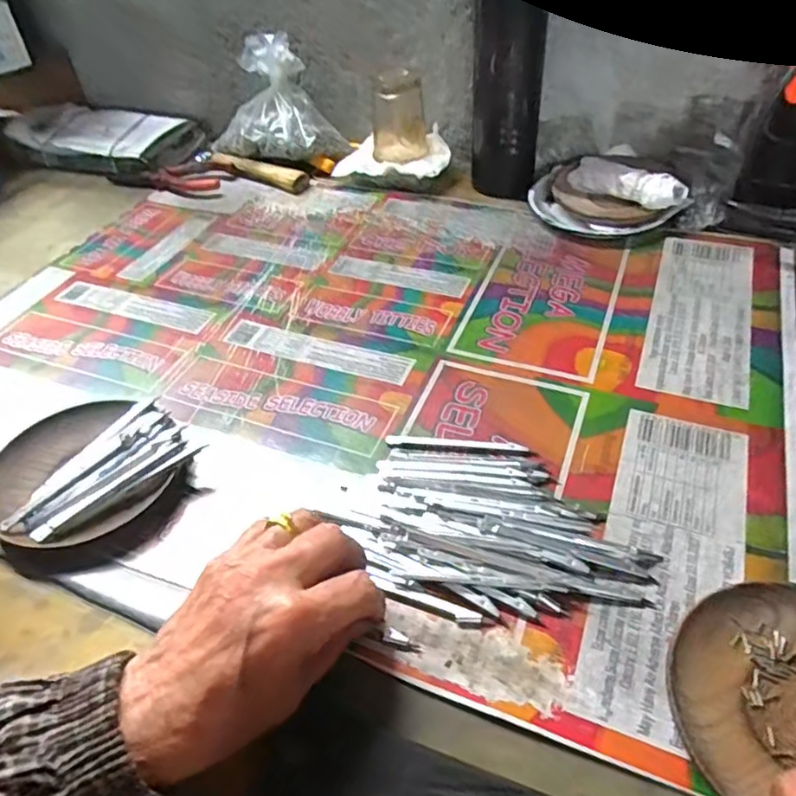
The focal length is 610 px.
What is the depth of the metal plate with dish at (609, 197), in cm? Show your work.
Opposite edges: (526, 198), (692, 198)
True size ≈ 15.9 cm
Size in the image = 692 - 526 = 166 px
Distance = focal length · true size / size in the image = 610 · 15.9 / 166 = 58.4 cm
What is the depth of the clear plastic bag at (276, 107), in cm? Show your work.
Opposite edges: (211, 146), (352, 146)
True size ≈ 15.4 cm
Size in the image = 352 - 211 = 141 px
Distance = focal length · true size / size in the image = 610 · 15.4 / 141 = 66.6 cm
